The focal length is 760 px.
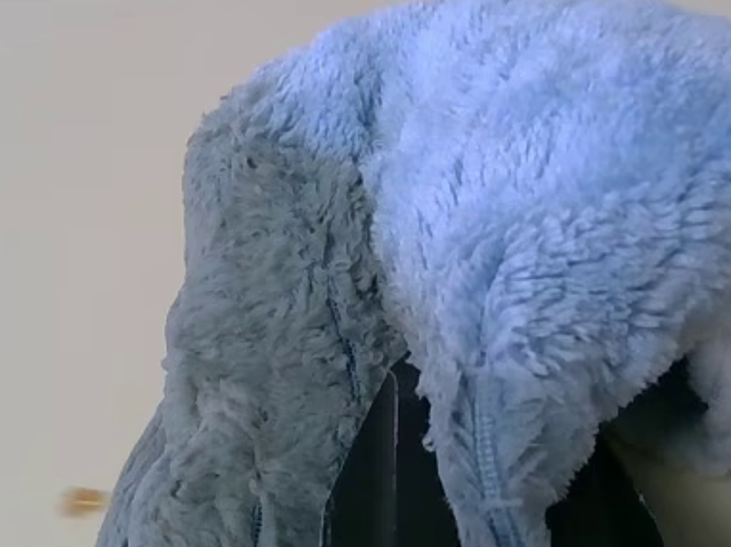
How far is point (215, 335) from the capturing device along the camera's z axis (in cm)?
11.8

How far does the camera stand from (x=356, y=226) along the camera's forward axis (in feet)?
0.388

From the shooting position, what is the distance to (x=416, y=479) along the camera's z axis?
8.7 cm

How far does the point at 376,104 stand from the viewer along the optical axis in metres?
0.123

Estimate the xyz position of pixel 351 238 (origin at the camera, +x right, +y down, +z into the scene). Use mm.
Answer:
(-2, -5, 118)

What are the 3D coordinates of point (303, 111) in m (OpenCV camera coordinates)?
(-0.010, -0.026, 0.125)

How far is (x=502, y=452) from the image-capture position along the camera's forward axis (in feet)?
0.272

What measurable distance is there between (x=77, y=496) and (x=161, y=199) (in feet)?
0.248

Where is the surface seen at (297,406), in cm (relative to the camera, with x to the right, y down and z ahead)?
(-1.0, 2.0, 11.5)

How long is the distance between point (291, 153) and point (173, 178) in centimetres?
8.3

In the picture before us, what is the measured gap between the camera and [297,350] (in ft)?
0.381

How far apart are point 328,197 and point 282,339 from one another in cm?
2.3

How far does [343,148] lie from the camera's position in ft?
0.399

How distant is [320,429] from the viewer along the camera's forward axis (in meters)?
0.114

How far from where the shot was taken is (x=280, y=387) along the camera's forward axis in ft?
0.380
